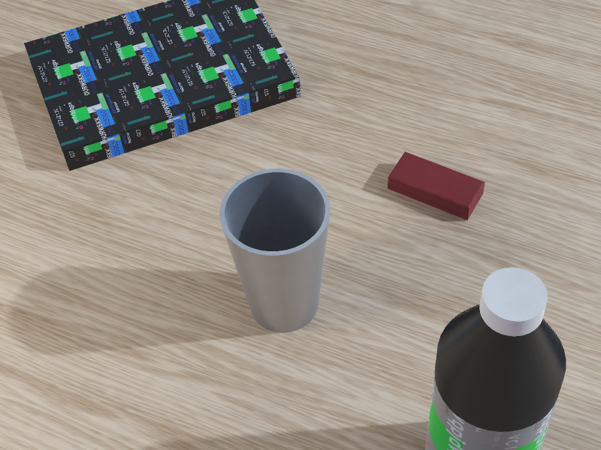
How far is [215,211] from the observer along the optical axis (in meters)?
0.763

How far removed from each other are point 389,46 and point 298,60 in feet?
0.250

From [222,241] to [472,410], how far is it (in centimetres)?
28.0

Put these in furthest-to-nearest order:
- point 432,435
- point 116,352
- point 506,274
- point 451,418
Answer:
point 116,352 > point 432,435 > point 451,418 > point 506,274

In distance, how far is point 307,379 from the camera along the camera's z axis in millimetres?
675

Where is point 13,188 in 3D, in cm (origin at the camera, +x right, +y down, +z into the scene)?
(-21.5, -2.7, 78.4)

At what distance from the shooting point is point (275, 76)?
81.5 cm

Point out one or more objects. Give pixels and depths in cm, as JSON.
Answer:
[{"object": "cup", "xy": [278, 226], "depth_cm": 68.4}, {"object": "book", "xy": [158, 75], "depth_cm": 82.1}]

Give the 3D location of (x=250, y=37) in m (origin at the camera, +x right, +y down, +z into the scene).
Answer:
(-0.040, -0.152, 0.843)

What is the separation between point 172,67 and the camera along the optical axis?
0.826 metres

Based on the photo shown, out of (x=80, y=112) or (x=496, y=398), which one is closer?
(x=496, y=398)

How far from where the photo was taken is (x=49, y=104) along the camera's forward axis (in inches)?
31.75

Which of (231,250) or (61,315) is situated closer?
(231,250)

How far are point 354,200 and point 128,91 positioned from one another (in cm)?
19.9

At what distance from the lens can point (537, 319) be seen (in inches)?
18.85

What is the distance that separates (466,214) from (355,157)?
0.100 m

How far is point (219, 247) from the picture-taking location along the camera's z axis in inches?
29.23

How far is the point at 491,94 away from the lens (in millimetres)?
823
